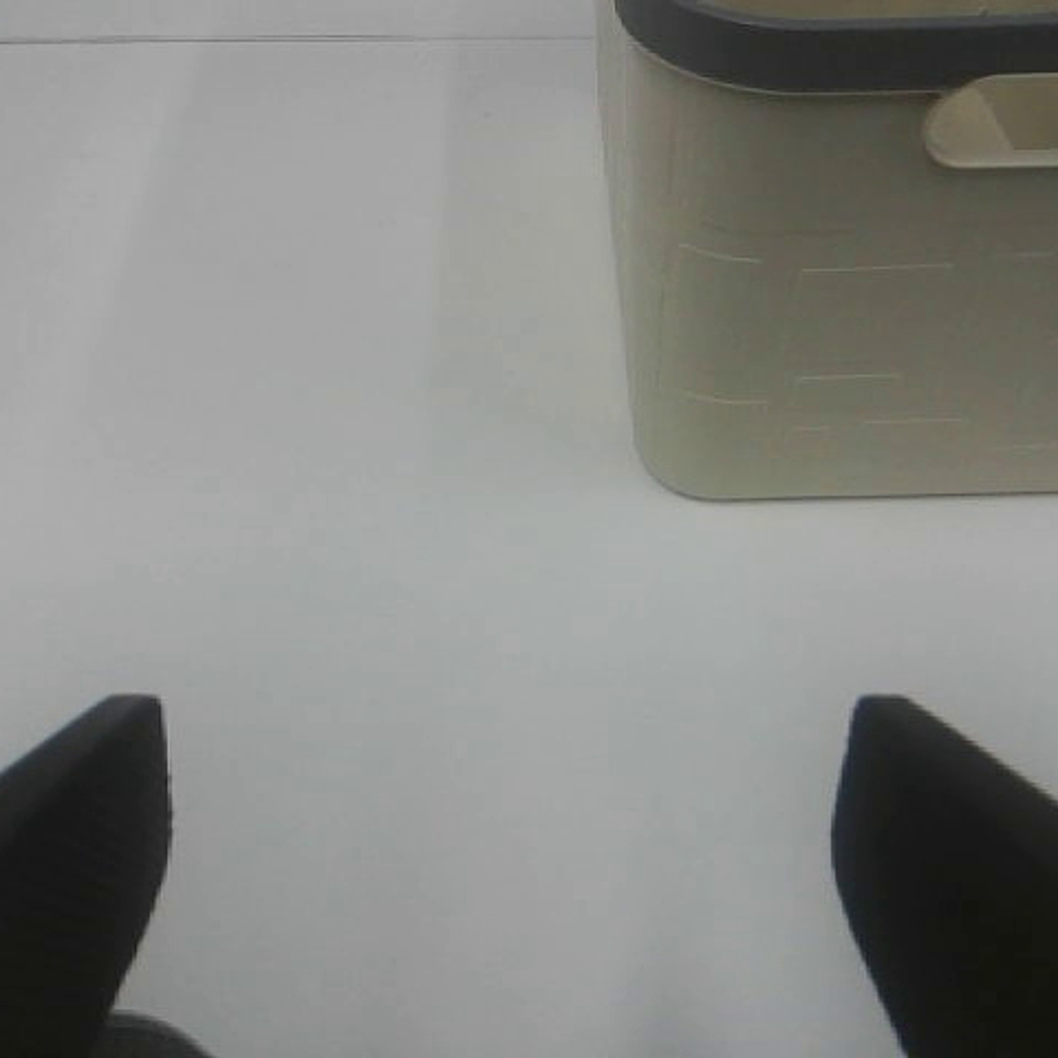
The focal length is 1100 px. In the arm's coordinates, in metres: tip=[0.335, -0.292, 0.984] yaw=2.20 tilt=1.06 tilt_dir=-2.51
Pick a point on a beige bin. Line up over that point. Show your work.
Beige bin: at (898, 265)
Going straight down, the gripper lands: below the image
Offset right in the image ≈ 0.113 m
Offset up in the image ≈ 0.190 m
Image right, in the arm's axes = (cos(yaw), sin(yaw)) = (cos(2.20), sin(2.20)) = (-0.589, 0.808)
Image up, in the arm's axes = (-sin(yaw), cos(yaw)) = (-0.808, -0.589)
Move = offset right × image right + offset up × image up = 0.113 × (-0.589, 0.808) + 0.190 × (-0.808, -0.589) = (-0.220, -0.021) m
New position = tip + move = (0.335, -0.292) + (-0.220, -0.021) = (0.115, -0.313) m
Distance to move = √((-0.220)² + (-0.021)²) = 0.221 m
Already lined up (within 0.02 m)? 0.221 ≥ 0.02, so no
